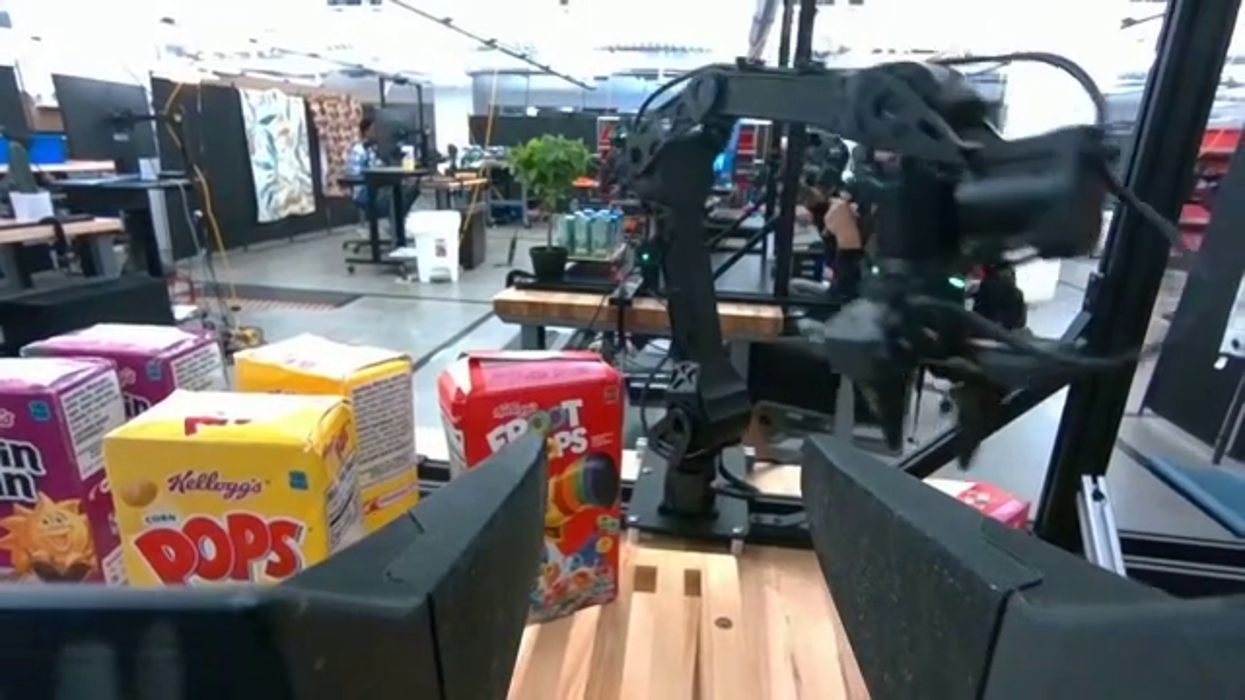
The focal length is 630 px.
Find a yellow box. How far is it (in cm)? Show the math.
Pixel: (308, 362)
Edges: (290, 338), (417, 475)
Size in pixels = sqrt((417 - 290)^2 + (475 - 338)^2) = 187 px
Real size ≈ 9.0 cm
Depth = focal length * real size / size in pixels = 630 * 9.0 / 187 = 30.3 cm
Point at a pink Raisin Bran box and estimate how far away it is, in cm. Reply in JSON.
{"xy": [63, 409], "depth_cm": 25.5}
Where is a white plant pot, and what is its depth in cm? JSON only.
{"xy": [32, 205], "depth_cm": 287.3}
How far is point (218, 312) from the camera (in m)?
3.944
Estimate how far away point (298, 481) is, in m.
0.221
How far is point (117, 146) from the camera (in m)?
3.549
